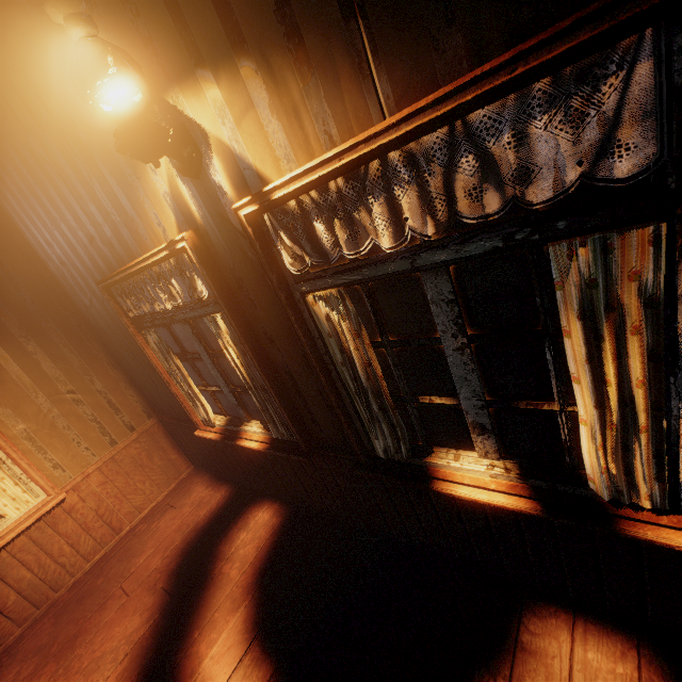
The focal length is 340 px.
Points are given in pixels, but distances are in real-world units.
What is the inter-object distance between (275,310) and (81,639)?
10.9 ft

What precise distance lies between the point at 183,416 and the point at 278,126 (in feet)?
10.7

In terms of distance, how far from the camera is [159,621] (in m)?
2.69

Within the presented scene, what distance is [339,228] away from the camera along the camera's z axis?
131 cm

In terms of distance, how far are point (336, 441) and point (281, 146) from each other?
175 centimetres

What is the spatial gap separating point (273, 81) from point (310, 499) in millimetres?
2894

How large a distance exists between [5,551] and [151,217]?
3.42m

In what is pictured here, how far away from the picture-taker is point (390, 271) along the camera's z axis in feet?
4.31

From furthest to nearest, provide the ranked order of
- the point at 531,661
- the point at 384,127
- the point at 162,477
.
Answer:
the point at 162,477 → the point at 531,661 → the point at 384,127

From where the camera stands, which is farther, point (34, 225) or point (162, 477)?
point (162, 477)

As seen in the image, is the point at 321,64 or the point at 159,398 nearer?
the point at 321,64

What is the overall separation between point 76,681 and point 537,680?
3164 millimetres

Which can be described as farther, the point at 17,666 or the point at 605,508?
the point at 17,666

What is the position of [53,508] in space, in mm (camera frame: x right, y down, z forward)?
(-2828, 1652, 3357)

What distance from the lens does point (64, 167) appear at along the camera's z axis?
7.45ft

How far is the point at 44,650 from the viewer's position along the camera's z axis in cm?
287

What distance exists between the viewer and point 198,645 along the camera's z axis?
2.40 meters

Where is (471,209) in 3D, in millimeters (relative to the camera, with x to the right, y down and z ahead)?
(396, -399, 1033)

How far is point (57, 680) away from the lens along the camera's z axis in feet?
8.50

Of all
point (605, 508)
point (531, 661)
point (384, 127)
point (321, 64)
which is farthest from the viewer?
point (531, 661)

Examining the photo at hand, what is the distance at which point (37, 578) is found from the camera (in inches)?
127

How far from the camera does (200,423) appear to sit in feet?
11.0

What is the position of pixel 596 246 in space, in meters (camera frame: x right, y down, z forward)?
(0.70, -0.26, 0.94)
